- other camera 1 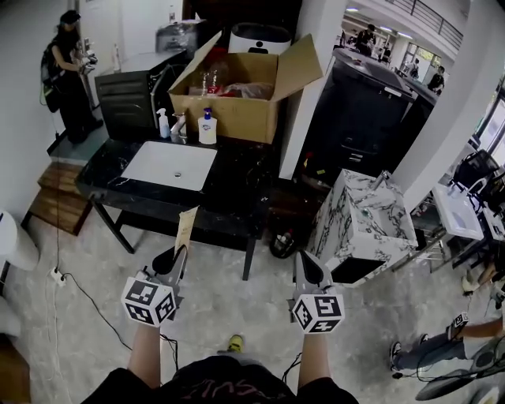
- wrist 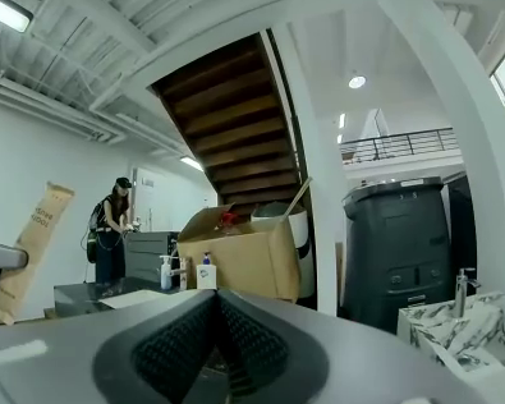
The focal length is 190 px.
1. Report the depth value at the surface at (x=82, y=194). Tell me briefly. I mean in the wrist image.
Looks like 2.00 m.
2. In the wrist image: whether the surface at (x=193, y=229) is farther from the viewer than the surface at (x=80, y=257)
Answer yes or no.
No
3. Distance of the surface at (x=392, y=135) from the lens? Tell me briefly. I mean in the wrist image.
The camera is 5.26 m from the surface at (x=392, y=135).
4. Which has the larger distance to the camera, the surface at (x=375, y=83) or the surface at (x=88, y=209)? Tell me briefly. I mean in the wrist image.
The surface at (x=375, y=83), I'd say.
